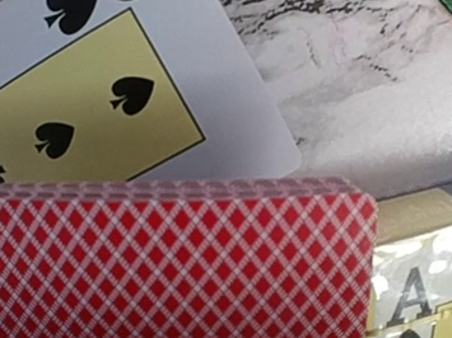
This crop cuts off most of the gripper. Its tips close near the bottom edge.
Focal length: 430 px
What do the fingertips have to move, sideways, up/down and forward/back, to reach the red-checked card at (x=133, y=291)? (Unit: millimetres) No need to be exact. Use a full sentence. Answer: Along the gripper's own axes, the red-checked card at (x=133, y=291) is offset from the fingertips by 6 mm to the left, 38 mm up and 20 mm back.
